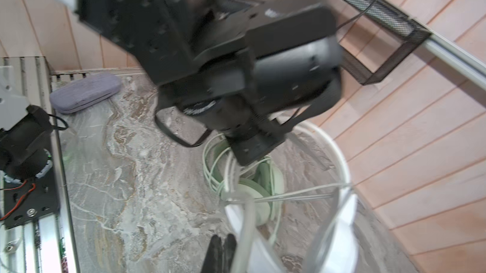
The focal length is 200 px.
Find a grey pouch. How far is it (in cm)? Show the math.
Location: (87, 91)
Edge pixels: (80, 80), (91, 104)
Apparent span = sqrt((91 - 80)^2 + (104 - 80)^2) = 26 px
True span ≈ 6.2 cm
Depth = focal length * true span / apparent span = 200 * 6.2 / 26 = 47.7 cm
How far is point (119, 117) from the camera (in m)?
0.513
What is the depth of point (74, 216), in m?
0.363
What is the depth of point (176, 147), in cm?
51.4
